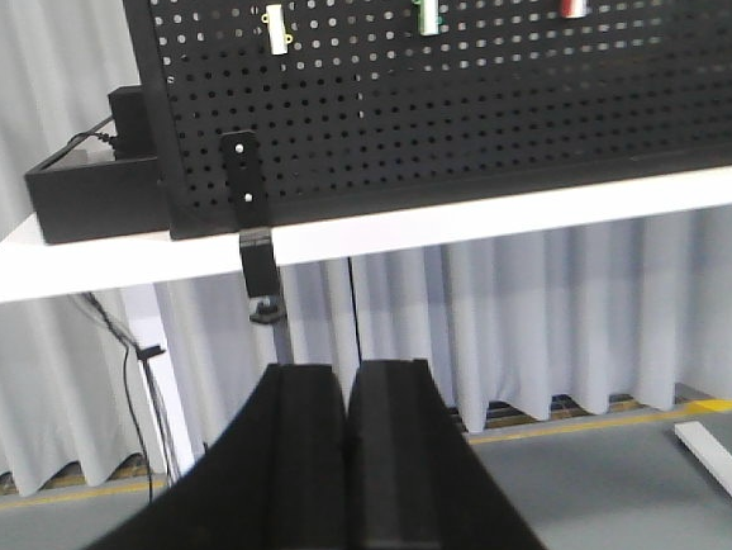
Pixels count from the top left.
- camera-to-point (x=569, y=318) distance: 59.7 in
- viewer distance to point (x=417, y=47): 20.9 in
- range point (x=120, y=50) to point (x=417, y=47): 34.2 in
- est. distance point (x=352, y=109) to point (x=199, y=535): 19.9 in
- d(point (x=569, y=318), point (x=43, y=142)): 48.6 in
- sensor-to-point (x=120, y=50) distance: 46.6 in
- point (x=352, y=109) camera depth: 21.5 in
